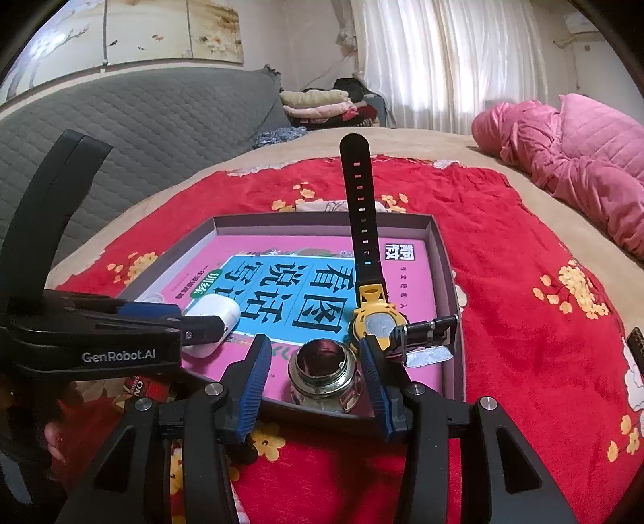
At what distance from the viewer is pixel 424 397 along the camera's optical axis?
0.069m

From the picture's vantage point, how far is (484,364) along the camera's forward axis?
0.138 metres

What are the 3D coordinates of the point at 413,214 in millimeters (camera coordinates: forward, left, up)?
(257, -108, 69)

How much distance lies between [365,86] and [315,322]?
2.766 m

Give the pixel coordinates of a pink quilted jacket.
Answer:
(572, 157)

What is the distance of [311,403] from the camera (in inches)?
4.54

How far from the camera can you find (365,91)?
2.002 meters

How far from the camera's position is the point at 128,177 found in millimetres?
611

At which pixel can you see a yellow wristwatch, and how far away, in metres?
(372,319), 0.160 metres

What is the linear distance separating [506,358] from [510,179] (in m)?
0.600

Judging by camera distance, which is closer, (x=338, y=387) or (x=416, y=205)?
(x=338, y=387)

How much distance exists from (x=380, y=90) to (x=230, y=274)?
2.715 m

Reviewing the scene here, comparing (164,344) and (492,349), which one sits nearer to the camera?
(164,344)

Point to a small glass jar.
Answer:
(325,377)

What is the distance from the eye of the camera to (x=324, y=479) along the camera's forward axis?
0.331ft

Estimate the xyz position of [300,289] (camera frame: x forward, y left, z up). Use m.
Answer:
(0.222, 0.015, -0.012)

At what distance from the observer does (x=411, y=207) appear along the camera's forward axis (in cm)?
35.6

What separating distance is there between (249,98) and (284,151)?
0.683 m

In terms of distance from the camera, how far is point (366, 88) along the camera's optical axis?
2.014 m

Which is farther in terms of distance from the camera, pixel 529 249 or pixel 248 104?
pixel 248 104
